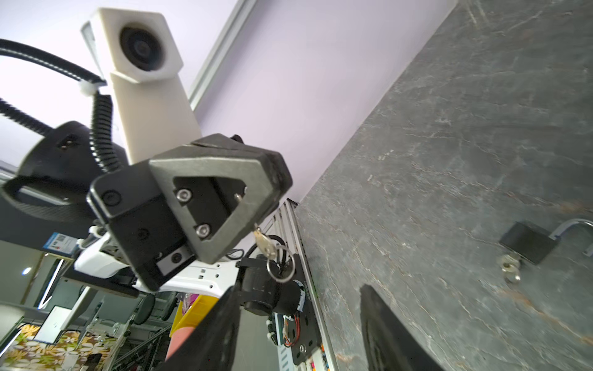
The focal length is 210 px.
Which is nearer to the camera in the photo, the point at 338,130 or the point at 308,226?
the point at 308,226

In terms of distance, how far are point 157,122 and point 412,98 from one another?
49.7 centimetres

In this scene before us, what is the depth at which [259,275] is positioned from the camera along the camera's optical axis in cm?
37.6

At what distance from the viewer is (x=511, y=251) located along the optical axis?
229mm

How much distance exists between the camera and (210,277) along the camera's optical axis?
14.62 inches

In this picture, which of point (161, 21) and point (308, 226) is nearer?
point (161, 21)

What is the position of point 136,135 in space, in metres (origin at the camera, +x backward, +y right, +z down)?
(-0.125, -0.099, -0.024)

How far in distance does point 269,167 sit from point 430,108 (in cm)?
44.4

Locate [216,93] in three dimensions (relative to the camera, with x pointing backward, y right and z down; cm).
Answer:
(-53.4, -21.5, -20.4)

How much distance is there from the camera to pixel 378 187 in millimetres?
423

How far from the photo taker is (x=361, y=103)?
609 millimetres

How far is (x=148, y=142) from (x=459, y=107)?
449 mm

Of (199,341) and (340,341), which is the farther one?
(340,341)

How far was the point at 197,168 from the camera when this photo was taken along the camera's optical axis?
0.334ft

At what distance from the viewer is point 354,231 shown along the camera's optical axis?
41.9 centimetres

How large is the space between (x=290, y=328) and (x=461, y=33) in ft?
2.212

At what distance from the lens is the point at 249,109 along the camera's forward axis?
1.848 ft

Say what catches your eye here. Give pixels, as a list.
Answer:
- key [263,240]
